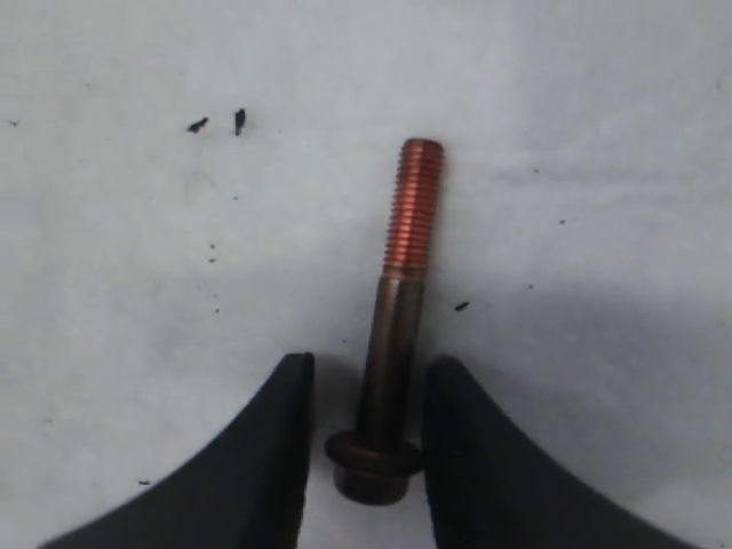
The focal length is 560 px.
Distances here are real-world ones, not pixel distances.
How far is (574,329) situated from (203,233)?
8.7cm

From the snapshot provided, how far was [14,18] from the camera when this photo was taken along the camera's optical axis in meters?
0.129

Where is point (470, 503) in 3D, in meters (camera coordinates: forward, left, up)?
(0.085, -0.015, -0.038)

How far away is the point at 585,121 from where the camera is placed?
12.3 centimetres

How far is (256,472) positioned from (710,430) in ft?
0.343

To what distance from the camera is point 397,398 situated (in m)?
0.116

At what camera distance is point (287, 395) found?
0.099 metres

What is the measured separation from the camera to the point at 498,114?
4.88 inches

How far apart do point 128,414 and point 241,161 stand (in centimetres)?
6.6

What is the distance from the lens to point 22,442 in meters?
0.136

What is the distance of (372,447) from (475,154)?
6.6cm

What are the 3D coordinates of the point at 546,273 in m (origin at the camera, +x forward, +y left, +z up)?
(0.126, -0.039, -0.005)

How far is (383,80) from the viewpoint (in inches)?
4.92

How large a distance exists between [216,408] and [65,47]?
0.090 m

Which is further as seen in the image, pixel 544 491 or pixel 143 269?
pixel 143 269

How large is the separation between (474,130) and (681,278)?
5.6 cm

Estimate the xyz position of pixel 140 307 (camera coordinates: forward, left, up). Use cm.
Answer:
(13.2, 5.4, -1.3)

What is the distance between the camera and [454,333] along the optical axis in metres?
0.128

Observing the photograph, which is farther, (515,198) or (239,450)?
(515,198)

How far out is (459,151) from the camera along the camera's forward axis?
0.410ft
